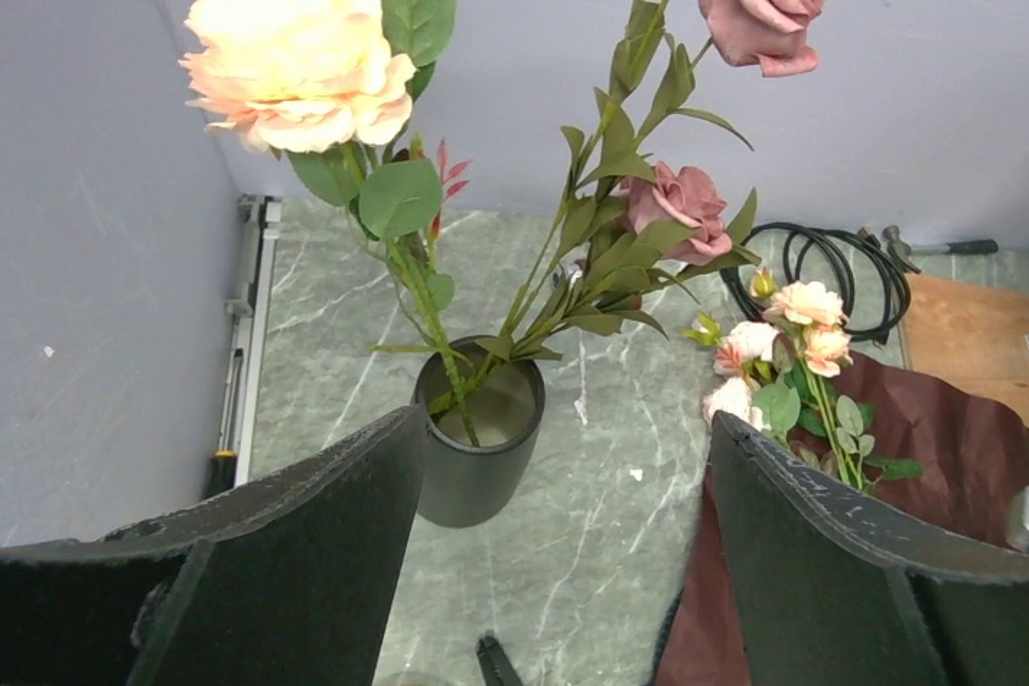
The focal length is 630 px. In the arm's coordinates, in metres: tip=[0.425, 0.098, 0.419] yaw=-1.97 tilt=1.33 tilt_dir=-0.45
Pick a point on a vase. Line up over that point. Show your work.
Vase: pixel (474, 475)
Spot straight below the gripper: (467, 574)
Gap right in the picture ≈ -0.010 m
Gap up in the picture ≈ 0.039 m
Picture right, in the arm's axes = (cos(yaw), sin(yaw)) = (cos(-1.97), sin(-1.97)) = (-0.389, -0.921)
Picture up, in the arm's axes = (-sin(yaw), cos(yaw)) = (0.921, -0.389)
Move = gap right × picture right + gap up × picture up = -0.010 × (-0.389, -0.921) + 0.039 × (0.921, -0.389) = (0.040, -0.006) m
New position = tip + move = (0.425, 0.098) + (0.040, -0.006) = (0.465, 0.092) m
Distance to move = √(0.040² + (-0.006)²) = 0.040 m
Lined up before moving (within 0.02 m)? 0.040 ≥ 0.02, so no
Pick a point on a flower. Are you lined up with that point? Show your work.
Flower: pixel (295, 71)
Spot straight below the gripper: (467, 574)
Gap right in the picture ≈ -0.087 m
Gap up in the picture ≈ 0.113 m
Picture right, in the arm's axes = (cos(yaw), sin(yaw)) = (cos(-1.97), sin(-1.97)) = (-0.389, -0.921)
Picture up, in the arm's axes = (-sin(yaw), cos(yaw)) = (0.921, -0.389)
Move = gap right × picture right + gap up × picture up = -0.087 × (-0.389, -0.921) + 0.113 × (0.921, -0.389) = (0.138, 0.036) m
New position = tip + move = (0.425, 0.098) + (0.138, 0.036) = (0.563, 0.134) m
Distance to move = √(0.138² + 0.036²) = 0.143 m
Lined up (within 0.02 m)? 0.143 ≥ 0.02, so no
